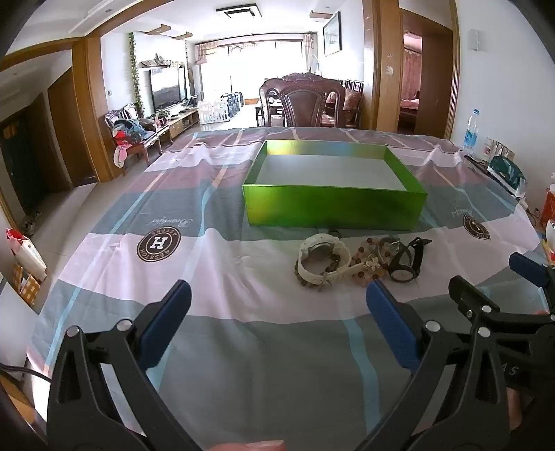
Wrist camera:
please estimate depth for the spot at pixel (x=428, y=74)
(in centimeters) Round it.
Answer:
205 cm, roughly.
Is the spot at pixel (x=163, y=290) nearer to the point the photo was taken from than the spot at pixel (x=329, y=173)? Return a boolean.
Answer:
True
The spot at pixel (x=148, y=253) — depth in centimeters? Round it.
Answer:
It's about 29 cm away.
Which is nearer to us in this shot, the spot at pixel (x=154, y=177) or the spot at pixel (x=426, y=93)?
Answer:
the spot at pixel (x=154, y=177)
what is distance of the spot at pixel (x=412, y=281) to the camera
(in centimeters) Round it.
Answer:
Maybe 23 cm.
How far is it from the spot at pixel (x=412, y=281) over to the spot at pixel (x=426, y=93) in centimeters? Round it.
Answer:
That's roughly 356 cm.
